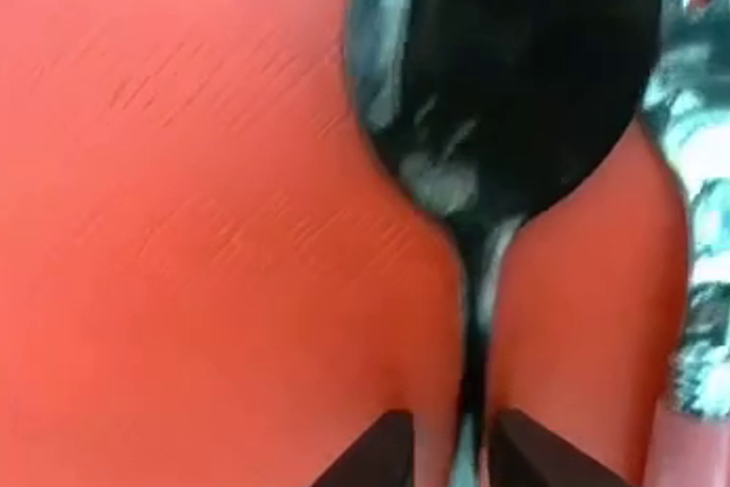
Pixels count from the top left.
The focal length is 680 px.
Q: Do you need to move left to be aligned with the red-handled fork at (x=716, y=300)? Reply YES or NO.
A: NO
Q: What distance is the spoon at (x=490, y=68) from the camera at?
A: 8.6 cm, roughly.
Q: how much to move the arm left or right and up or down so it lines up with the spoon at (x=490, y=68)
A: Shift 0.3 cm right and 5.6 cm up.
